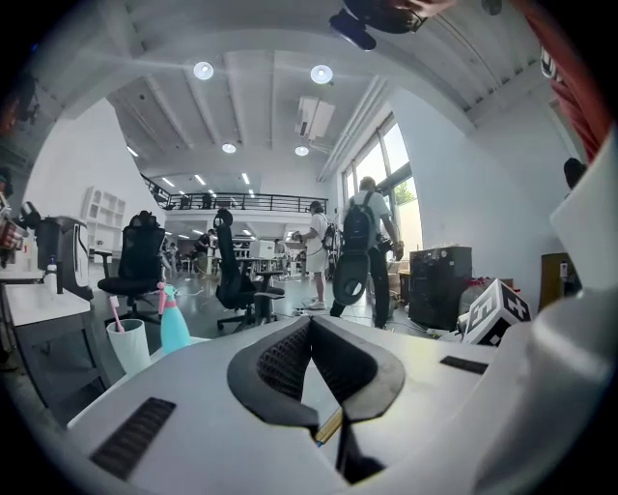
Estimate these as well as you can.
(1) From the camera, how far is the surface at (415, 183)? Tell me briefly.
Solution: Looks like 2.37 m.
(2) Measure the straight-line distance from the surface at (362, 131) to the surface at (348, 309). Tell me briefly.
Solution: ~5.39 m
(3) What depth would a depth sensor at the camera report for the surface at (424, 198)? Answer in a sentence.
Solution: The surface at (424, 198) sits about 2.21 m away.
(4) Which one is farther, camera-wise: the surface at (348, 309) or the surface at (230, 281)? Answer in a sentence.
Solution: The more distant is the surface at (348, 309).
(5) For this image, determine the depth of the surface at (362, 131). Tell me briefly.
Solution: 4.07 m.
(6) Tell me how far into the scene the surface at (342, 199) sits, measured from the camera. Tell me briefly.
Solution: Depth: 6.37 m.
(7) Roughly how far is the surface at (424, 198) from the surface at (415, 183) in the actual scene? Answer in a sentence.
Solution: I get 0.40 m.
